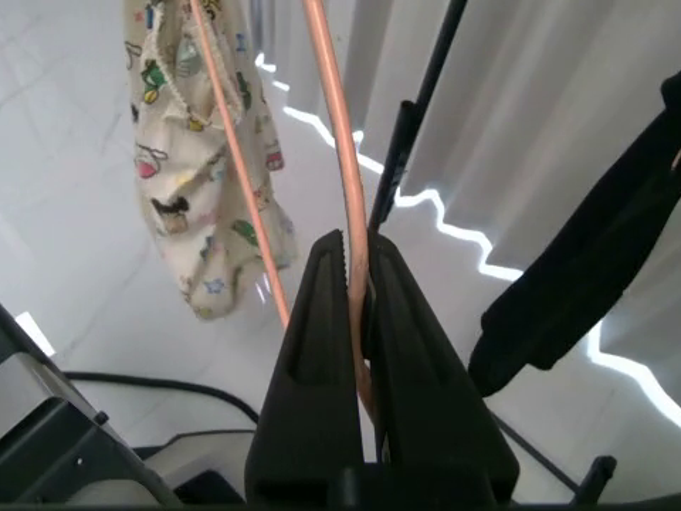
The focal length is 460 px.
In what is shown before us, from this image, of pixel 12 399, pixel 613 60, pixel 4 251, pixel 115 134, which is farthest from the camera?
pixel 115 134

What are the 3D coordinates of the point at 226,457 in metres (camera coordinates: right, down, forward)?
(-0.219, 0.385, 0.854)

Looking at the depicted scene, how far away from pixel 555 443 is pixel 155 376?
105.6cm

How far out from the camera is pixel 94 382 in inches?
43.68

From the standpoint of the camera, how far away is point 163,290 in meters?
1.294

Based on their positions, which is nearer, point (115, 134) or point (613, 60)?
point (613, 60)

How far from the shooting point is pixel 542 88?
1113 millimetres

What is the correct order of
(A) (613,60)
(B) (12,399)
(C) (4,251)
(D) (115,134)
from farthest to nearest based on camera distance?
(D) (115,134), (C) (4,251), (A) (613,60), (B) (12,399)

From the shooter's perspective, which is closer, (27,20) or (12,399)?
(12,399)

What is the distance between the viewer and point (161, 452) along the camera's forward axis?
854mm

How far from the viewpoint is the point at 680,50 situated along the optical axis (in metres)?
0.880

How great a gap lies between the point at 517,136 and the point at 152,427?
3.881 feet

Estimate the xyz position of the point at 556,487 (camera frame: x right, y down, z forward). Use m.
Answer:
(0.535, 0.577, 1.160)

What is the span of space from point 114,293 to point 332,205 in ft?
2.427

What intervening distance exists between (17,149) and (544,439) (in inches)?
72.26

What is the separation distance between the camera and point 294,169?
1.633 m

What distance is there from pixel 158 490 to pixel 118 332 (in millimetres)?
979

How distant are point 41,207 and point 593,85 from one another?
152.9cm

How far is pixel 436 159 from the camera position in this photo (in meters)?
1.479

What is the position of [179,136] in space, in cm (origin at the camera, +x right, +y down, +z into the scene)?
(-18.7, -13.7, 51.8)

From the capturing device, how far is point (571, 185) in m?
1.176

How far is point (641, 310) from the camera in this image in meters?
1.247

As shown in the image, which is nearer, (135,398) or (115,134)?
(135,398)
